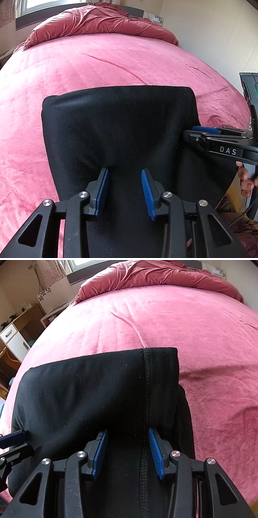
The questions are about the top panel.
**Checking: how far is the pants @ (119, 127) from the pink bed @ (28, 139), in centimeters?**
About 17.8 centimeters, straight-line.

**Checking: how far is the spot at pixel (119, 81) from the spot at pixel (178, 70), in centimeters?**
About 34.0 centimeters, straight-line.

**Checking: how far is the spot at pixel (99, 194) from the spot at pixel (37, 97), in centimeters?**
About 29.0 centimeters, straight-line.

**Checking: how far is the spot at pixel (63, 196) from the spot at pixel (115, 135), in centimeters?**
About 10.4 centimeters, straight-line.

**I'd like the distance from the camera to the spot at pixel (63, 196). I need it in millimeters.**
Approximately 113 millimeters.

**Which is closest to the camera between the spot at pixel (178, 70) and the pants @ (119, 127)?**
the pants @ (119, 127)

